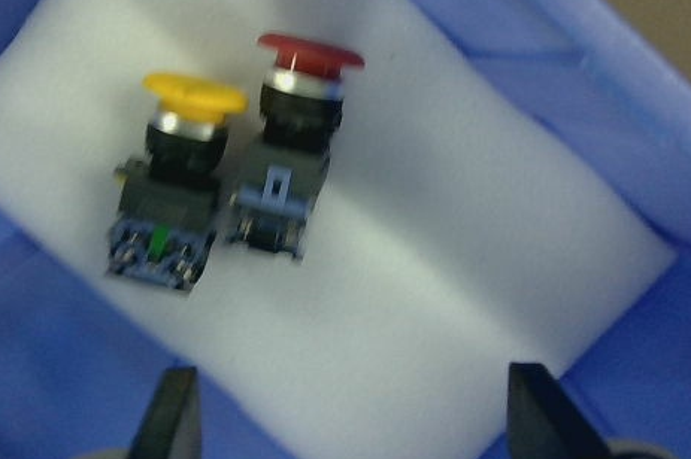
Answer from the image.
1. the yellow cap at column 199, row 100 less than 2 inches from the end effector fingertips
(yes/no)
no
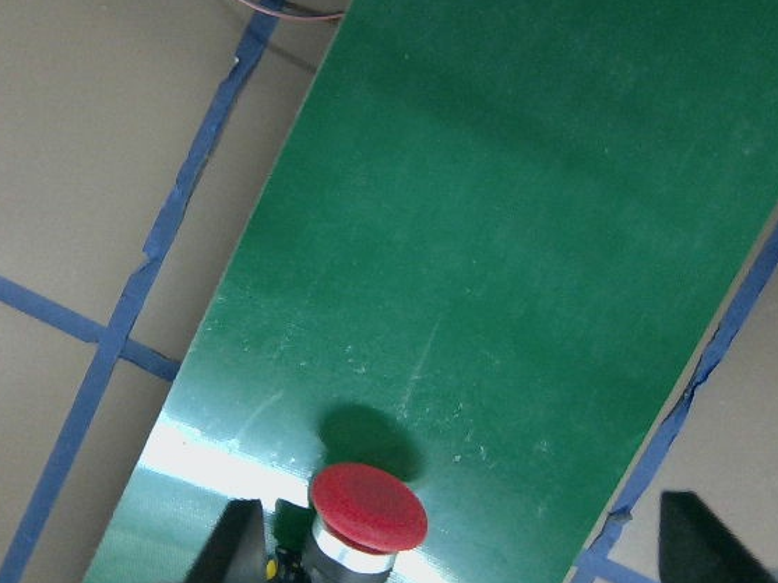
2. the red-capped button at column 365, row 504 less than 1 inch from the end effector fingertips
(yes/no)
no
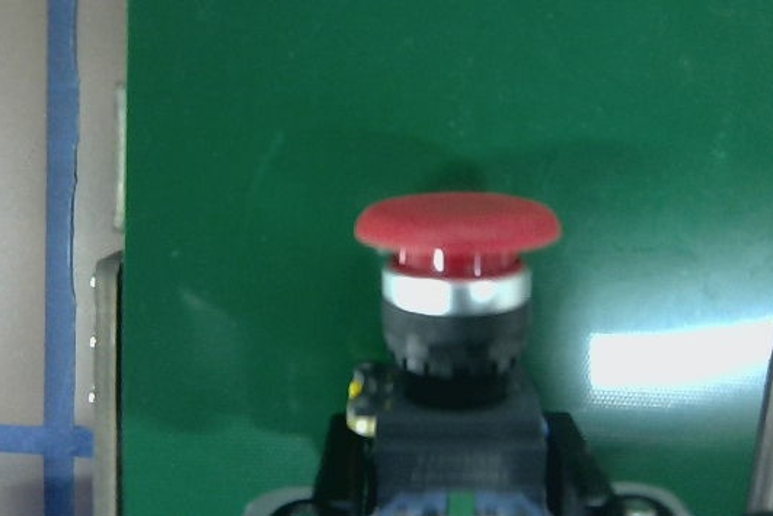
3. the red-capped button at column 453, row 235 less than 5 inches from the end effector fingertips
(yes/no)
yes
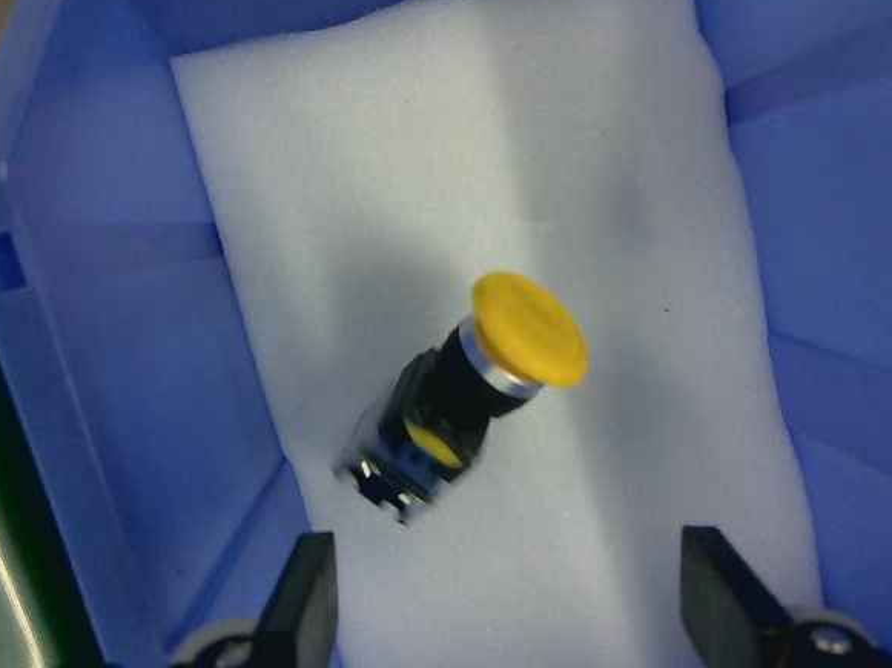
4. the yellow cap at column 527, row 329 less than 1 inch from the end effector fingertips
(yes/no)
no
